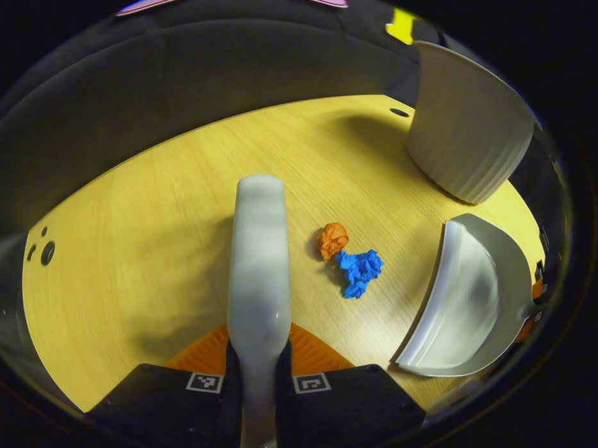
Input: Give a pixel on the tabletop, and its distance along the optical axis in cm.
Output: 133,252, 17 cm
